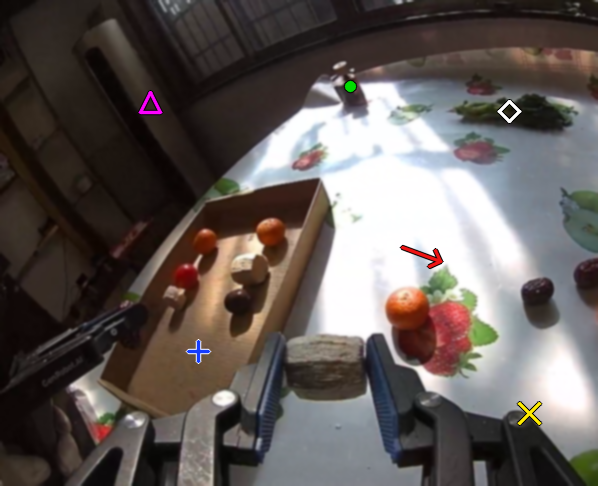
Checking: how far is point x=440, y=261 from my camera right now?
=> 23.8 cm
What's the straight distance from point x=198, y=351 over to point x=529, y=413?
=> 29.4 cm
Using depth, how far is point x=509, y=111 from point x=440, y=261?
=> 29.4 cm
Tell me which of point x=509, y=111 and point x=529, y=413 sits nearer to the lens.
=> point x=529, y=413
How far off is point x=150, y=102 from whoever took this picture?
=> 163.4 cm
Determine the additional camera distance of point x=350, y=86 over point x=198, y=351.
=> 32.0 cm
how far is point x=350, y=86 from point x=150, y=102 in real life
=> 159.5 cm
